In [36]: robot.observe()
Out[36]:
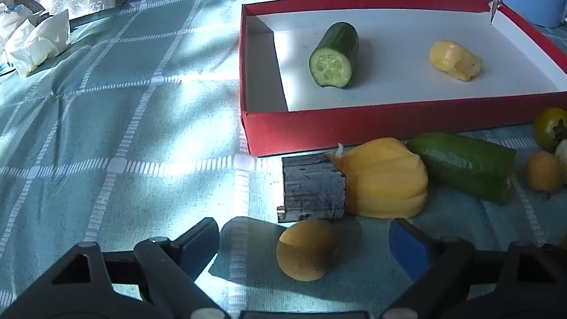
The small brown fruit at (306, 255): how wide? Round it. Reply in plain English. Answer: Looks like 3 centimetres.
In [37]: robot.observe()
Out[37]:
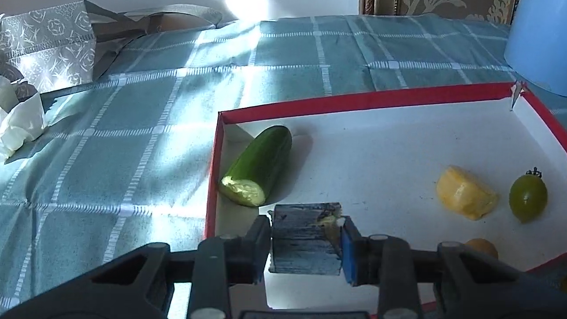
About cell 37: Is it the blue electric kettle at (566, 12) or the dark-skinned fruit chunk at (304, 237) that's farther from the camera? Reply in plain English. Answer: Looks like the blue electric kettle.
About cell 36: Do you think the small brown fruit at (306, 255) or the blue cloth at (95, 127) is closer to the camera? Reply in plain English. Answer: The small brown fruit, I think.
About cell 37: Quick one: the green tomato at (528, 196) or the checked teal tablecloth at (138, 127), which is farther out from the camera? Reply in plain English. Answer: The more distant is the checked teal tablecloth.
